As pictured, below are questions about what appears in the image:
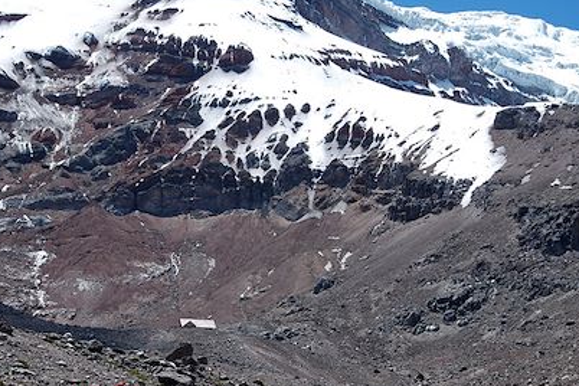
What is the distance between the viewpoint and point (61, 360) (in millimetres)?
49532

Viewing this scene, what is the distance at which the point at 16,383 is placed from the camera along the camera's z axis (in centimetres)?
4088

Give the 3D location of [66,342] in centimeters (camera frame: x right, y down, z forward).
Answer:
(-1156, 774, 5724)

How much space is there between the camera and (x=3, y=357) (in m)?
44.6

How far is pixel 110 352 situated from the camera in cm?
5843

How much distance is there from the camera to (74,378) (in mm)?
46566

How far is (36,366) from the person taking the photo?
45961mm

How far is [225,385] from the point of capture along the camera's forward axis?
5684 centimetres

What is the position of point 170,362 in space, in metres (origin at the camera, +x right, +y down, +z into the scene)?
(-6.62, 9.43, 61.58)

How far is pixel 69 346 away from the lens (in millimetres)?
55508

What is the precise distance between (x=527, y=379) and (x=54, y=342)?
33.9 metres

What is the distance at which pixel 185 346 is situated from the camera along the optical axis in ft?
250

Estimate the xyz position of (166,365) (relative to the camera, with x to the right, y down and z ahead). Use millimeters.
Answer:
(-6418, 8971, 57586)
